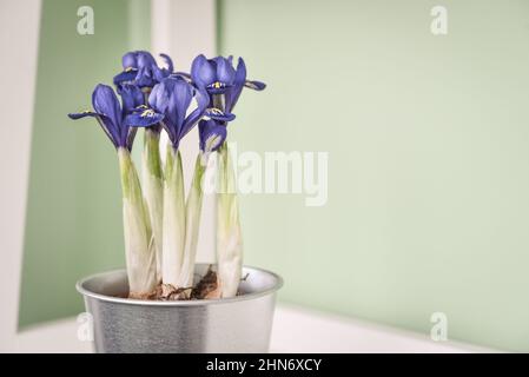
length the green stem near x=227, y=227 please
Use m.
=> 0.091 m
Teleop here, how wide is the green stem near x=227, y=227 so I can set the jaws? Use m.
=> 0.013 m
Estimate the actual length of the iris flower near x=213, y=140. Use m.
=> 0.142 m
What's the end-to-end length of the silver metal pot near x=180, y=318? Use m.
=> 0.105 m
